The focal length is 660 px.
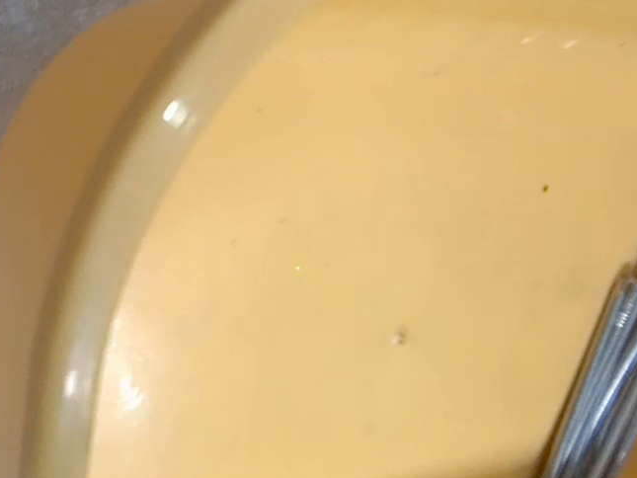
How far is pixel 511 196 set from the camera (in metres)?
0.215

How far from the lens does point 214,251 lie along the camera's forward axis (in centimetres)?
15.8

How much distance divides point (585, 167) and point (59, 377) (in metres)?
0.196

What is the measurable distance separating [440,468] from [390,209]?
8.4 centimetres

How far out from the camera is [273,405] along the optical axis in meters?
0.183

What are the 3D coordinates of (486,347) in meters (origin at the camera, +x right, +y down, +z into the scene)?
(0.043, 0.029, 0.228)

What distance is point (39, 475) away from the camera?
0.202 feet

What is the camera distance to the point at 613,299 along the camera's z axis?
0.255m

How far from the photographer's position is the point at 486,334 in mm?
226

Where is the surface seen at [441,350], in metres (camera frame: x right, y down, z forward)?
(0.030, 0.029, 0.217)

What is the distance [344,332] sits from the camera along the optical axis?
192mm

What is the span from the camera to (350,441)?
0.204 metres

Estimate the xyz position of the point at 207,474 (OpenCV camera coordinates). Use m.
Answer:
(-0.028, 0.057, 0.175)

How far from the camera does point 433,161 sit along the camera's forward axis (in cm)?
19.2
